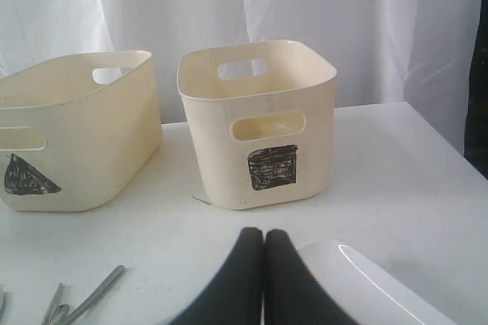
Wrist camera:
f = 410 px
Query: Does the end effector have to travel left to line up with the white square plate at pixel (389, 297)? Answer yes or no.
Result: no
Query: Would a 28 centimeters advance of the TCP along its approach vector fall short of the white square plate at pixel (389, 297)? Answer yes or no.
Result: no
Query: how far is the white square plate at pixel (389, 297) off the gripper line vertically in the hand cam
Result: 16.5 centimeters down
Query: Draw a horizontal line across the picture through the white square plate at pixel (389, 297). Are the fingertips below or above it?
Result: above
